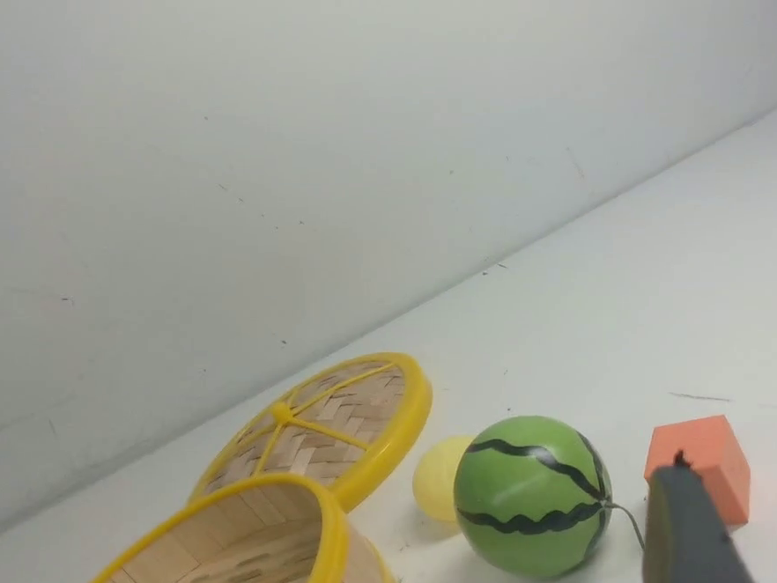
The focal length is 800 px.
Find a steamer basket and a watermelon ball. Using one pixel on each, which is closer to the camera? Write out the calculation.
Steamer basket: at (259, 564), depth ~ 49.5 cm
Watermelon ball: at (533, 491), depth ~ 35.9 cm
Compare the depths: 35.9 < 49.5
Answer: watermelon ball
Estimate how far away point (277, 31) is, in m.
0.663
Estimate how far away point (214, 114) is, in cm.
69.3
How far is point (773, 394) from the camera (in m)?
0.419
